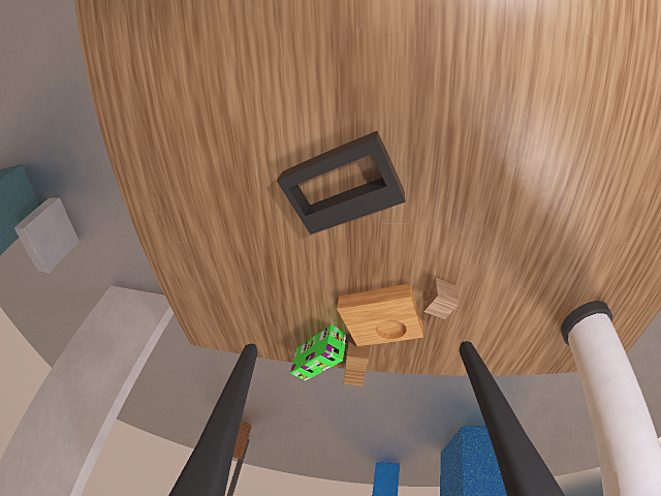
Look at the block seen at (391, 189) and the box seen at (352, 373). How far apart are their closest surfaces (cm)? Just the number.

20.6

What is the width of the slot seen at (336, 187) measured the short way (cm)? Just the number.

3.5

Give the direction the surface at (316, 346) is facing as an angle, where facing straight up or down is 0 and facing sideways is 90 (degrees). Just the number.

90

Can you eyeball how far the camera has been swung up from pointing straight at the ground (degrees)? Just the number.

39

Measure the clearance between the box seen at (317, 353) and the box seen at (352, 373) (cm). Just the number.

0.7

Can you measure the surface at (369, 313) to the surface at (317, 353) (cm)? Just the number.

10.4

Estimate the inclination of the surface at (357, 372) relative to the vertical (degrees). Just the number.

90

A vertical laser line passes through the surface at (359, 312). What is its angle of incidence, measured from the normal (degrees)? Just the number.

0

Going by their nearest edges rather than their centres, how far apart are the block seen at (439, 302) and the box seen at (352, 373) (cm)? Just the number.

12.2

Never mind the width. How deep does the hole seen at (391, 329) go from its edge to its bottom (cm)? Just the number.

1.0

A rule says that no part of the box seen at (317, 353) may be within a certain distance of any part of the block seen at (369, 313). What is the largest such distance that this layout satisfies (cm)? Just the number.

1.7

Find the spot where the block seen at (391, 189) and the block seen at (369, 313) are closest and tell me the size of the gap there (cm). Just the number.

11.7

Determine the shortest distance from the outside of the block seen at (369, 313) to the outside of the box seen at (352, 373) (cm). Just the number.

0.8

